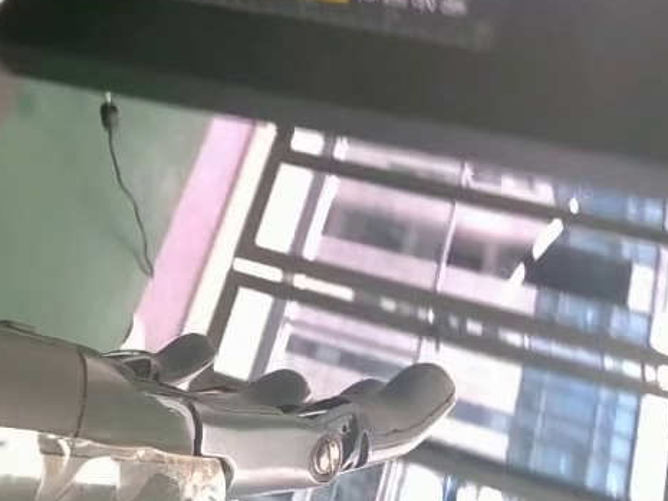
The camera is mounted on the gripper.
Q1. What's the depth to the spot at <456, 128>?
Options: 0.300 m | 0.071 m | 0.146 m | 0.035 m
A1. 0.300 m

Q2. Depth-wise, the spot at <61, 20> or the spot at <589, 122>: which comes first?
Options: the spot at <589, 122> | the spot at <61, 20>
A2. the spot at <589, 122>

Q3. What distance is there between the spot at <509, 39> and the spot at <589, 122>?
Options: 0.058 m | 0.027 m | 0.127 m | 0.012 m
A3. 0.058 m

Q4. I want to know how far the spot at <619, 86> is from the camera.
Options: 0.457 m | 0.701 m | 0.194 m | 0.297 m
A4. 0.297 m

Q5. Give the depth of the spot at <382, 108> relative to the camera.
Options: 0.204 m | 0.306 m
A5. 0.306 m

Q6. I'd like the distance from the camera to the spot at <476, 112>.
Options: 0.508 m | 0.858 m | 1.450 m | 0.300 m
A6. 0.300 m

